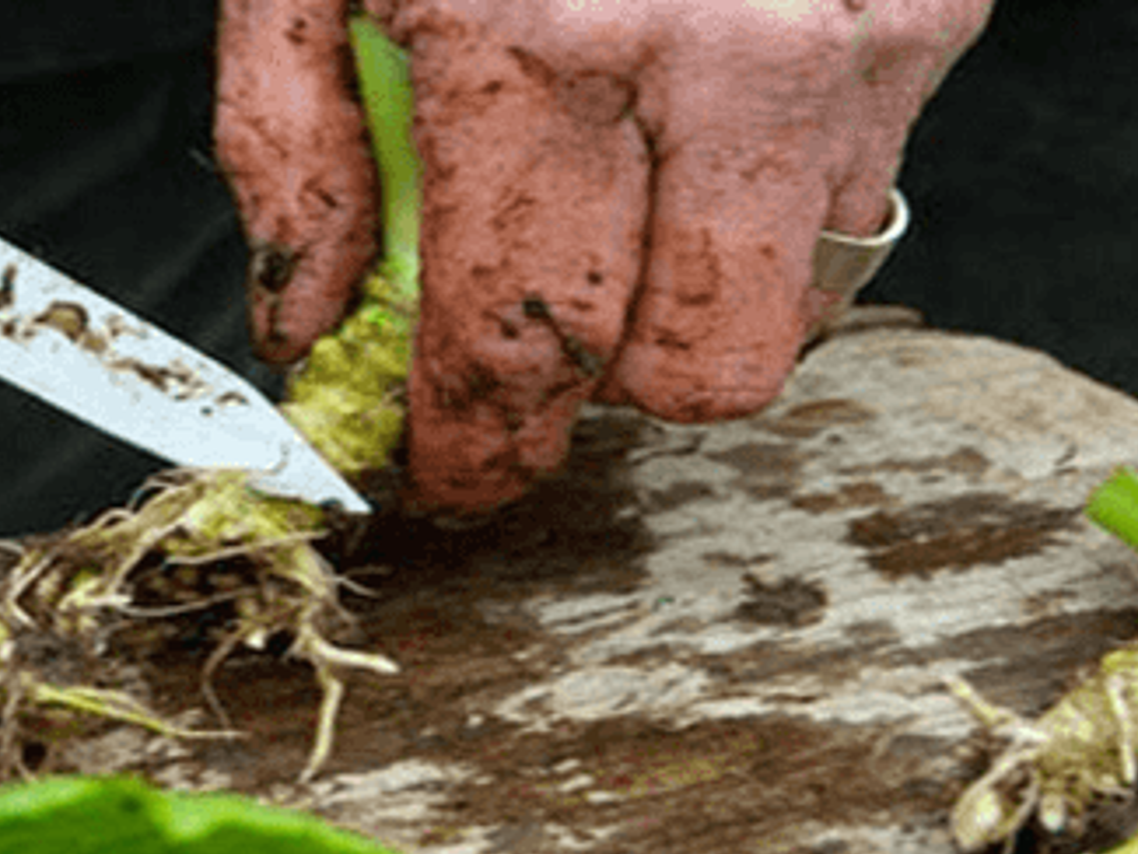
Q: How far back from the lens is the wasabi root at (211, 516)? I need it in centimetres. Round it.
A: 49 centimeters
